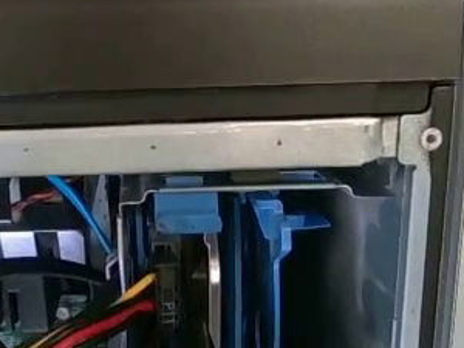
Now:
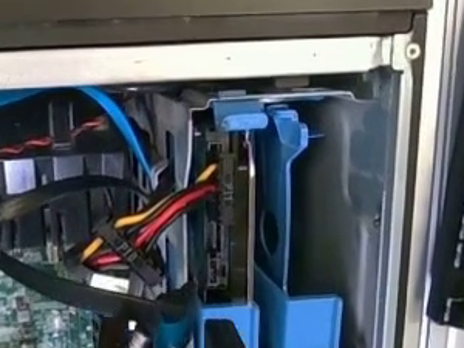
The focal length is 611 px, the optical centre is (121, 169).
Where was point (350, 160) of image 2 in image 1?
[365, 260]
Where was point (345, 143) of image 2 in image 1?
[360, 237]
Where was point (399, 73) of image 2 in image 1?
[410, 168]
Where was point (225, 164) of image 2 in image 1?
[163, 276]
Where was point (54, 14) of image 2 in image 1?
out of view
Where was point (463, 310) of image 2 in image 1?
out of view
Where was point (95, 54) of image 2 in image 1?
out of view
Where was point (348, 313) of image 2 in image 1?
out of view
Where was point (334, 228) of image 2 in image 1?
[345, 344]
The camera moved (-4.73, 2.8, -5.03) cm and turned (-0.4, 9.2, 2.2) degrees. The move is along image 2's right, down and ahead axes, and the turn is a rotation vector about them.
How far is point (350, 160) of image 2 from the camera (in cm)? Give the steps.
Match in image 1: (365, 260)
Lens distortion: small
With the camera's turn undone = (365, 260) rotated by (0.4, -9.2, -2.2) degrees = (260, 244)
Shift in x = 260 − 350 = -90 px
Pixels from centre = 260 − 121 = 139 px
Depth = (focal length × move right − pixels from centre × move ahead) ÷ shift = (611 × (-4.73) − 139 × (-5.03)) ÷ (-90) = (-2890.03 − (-699.17)) ÷ (-90) = -2190.86 ÷ (-90) = 24.3 cm
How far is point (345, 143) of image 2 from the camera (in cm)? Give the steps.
Match in image 1: (360, 237)
Lens distortion: small
With the camera's turn undone = (360, 237) rotated by (0.4, -9.2, -2.2) degrees = (255, 223)
Shift in x = 255 − 345 = -90 px
Pixels from centre = 255 − 121 = 134 px
Depth = (focal length × move right − pixels from centre × move ahead) ÷ shift = (611 × (-4.73) − 134 × (-5.03)) ÷ (-90) = (-2890.03 − (-674.02)) ÷ (-90) = -2216.01 ÷ (-90) = 24.6 cm
